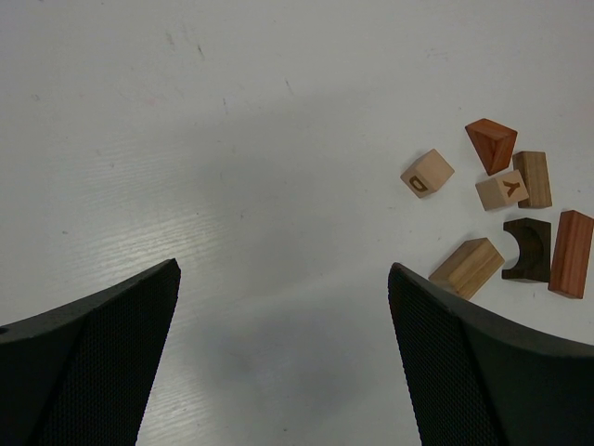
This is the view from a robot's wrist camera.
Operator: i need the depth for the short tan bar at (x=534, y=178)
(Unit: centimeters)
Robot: Approximately 37.6 centimeters
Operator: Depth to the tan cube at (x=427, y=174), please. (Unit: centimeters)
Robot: Approximately 33.1 centimeters
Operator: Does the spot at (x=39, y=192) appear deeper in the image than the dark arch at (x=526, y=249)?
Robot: No
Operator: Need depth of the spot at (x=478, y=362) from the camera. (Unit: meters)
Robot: Approximately 0.074 meters
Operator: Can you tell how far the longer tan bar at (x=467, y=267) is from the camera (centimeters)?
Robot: Approximately 32.7 centimeters
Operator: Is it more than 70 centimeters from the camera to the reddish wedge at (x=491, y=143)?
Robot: No
